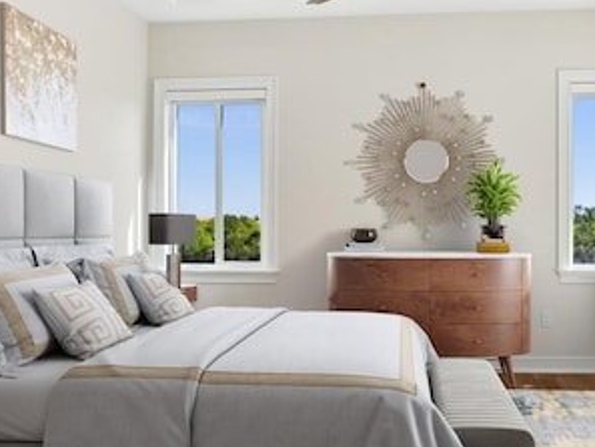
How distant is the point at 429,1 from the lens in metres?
4.49

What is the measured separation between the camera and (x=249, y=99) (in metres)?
5.03

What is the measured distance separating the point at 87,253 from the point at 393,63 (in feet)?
8.69

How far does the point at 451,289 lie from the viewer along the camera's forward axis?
4052 millimetres

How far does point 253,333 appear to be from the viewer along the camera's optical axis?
2.76 m

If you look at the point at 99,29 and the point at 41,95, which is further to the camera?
the point at 99,29

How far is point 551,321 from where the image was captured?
14.8ft

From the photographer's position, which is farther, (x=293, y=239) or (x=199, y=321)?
(x=293, y=239)

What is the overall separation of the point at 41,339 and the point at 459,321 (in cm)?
258

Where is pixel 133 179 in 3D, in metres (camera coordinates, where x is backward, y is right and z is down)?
(-4.90, -1.21, -0.33)

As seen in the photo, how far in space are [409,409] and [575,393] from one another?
242cm

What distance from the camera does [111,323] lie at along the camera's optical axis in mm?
2689

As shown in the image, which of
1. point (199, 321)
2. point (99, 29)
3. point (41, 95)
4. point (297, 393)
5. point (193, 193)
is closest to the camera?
point (297, 393)

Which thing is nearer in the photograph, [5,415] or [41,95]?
[5,415]

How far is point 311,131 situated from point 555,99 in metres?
1.89

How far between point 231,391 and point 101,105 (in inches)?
116

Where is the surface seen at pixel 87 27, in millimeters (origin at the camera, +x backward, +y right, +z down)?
(-4269, -1331, -1264)

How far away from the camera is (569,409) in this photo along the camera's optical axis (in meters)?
3.44

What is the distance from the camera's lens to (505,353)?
400 cm

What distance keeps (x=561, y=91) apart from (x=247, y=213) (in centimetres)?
262

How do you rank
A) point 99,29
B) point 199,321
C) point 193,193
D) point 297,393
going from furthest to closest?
point 193,193
point 99,29
point 199,321
point 297,393

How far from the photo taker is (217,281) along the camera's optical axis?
503cm

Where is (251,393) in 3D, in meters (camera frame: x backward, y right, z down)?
(-2.03, -0.14, 0.55)
